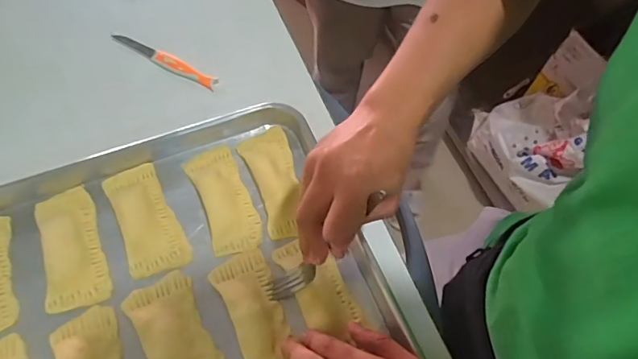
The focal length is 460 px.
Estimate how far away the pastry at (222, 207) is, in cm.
47.5
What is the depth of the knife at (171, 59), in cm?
55.8
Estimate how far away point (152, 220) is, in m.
0.46
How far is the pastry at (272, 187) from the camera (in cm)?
48.1
